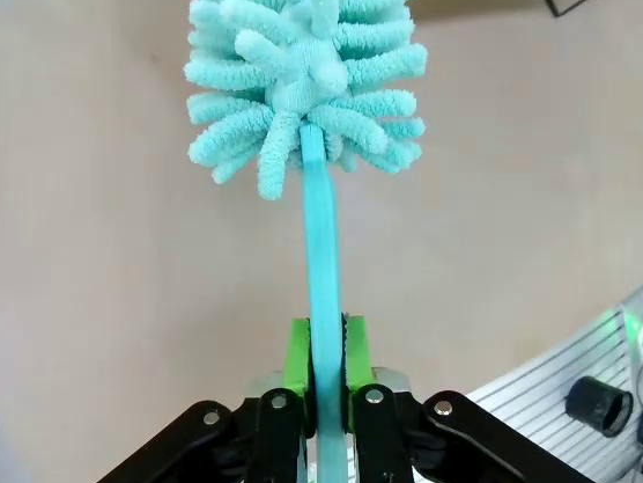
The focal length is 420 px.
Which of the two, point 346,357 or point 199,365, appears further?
point 199,365

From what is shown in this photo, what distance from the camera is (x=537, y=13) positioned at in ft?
1.40

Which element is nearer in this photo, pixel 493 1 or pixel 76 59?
pixel 76 59

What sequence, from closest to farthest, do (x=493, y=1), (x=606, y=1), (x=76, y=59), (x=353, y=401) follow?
(x=353, y=401), (x=76, y=59), (x=493, y=1), (x=606, y=1)

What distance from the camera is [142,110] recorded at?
36.0 cm

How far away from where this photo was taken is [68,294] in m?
0.35

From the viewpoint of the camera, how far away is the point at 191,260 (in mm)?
372

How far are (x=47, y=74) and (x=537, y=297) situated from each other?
0.58 m

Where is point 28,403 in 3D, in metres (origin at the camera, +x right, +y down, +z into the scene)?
(-0.310, 0.175, 0.347)

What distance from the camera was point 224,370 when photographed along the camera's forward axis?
379 mm

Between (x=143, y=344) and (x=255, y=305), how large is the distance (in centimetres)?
11.5

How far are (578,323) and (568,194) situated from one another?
6.24 inches

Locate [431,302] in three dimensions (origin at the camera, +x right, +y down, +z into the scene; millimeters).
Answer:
(111, 61, 409)

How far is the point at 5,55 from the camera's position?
1.082ft

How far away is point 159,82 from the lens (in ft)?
1.19

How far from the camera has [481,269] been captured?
41.7 cm

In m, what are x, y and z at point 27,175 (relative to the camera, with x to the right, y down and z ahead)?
(-0.292, -0.065, 0.343)

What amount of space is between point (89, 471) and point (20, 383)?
0.12 metres

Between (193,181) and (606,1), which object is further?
(606,1)

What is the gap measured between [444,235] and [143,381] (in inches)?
12.98

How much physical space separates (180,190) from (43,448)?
0.33 m

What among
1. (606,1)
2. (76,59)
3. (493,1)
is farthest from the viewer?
(606,1)

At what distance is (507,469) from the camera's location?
3.16 inches
